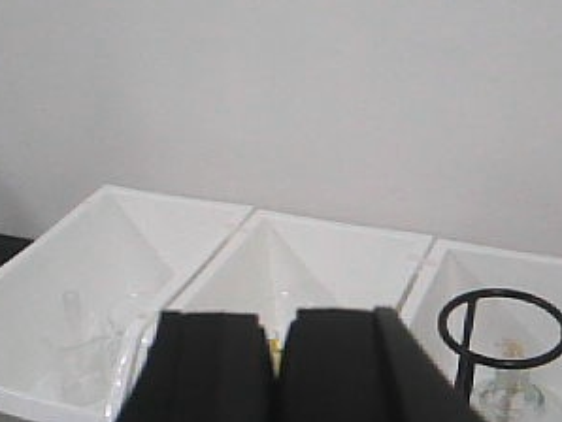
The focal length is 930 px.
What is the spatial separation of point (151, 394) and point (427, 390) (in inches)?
1.12

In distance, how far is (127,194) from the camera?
2.805 feet

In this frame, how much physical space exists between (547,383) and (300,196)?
298 mm

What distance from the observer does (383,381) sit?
0.334 ft

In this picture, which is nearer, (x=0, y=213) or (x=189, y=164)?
(x=189, y=164)

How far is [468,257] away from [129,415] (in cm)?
63.8

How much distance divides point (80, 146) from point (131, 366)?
337mm

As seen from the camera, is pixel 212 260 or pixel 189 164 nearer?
pixel 212 260

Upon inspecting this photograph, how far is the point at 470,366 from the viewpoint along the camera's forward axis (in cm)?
58.8

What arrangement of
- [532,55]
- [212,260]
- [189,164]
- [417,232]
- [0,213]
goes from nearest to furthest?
1. [532,55]
2. [212,260]
3. [417,232]
4. [189,164]
5. [0,213]

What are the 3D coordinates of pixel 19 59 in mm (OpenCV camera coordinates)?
(-259, -151, 914)

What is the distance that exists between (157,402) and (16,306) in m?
0.694

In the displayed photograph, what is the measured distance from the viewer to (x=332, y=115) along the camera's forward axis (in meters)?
0.793

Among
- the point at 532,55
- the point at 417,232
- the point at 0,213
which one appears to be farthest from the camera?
the point at 0,213

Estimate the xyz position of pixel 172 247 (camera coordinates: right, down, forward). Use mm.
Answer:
(-98, 34, 854)

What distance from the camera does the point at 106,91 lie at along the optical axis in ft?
2.905

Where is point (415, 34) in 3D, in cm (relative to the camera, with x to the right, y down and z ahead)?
(10.7, -13.9, 72.7)

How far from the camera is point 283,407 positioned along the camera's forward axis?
0.098m

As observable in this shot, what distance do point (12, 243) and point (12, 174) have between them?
78mm

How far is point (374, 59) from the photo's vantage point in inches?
29.58

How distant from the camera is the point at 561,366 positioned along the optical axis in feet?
2.055

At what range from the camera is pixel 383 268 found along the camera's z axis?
2.486 ft

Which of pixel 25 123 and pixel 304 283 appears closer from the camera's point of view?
pixel 304 283
